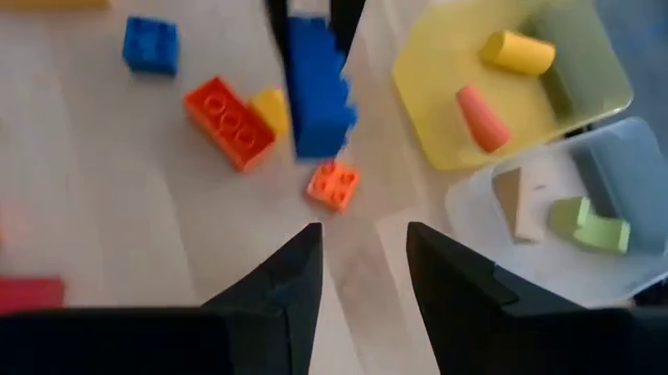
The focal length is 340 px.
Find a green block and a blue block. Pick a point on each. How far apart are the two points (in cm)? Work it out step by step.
Green block: at (599, 233), depth ≈ 31.4 cm
Blue block: at (151, 34), depth ≈ 23.5 cm
Gap in the image plane ≈ 40.5 cm
Depth gap = 31.4 - 23.5 = 7.9 cm
Straight-line distance = √(gap in the image plane² + depth gap²) = √(40.5² + 7.9²) = 41.3 cm
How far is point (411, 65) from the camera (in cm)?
29.6
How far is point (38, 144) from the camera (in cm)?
21.9
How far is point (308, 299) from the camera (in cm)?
7.7
